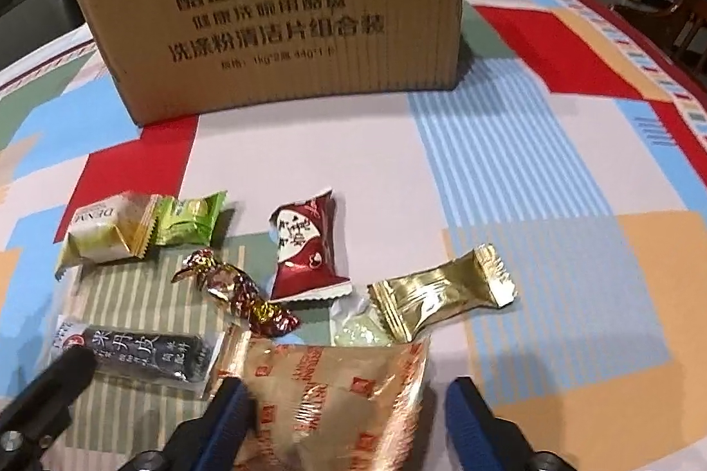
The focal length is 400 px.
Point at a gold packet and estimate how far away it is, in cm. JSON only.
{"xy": [440, 297], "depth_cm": 16.3}
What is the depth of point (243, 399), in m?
0.11
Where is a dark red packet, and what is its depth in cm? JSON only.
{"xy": [305, 248], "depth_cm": 16.2}
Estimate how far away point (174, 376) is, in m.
0.14
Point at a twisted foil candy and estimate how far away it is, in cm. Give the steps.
Location: (238, 294)
Opposite edges: (229, 311), (251, 277)
Apparent size = √((251 - 229)² + (311 - 277)²) = 40 px
True size ≈ 1.7 cm
Depth = focal length × true size / apparent size = 400 × 1.7 / 40 = 17.0 cm
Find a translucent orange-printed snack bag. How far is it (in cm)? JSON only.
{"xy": [341, 412], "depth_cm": 10.2}
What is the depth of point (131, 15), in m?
0.17
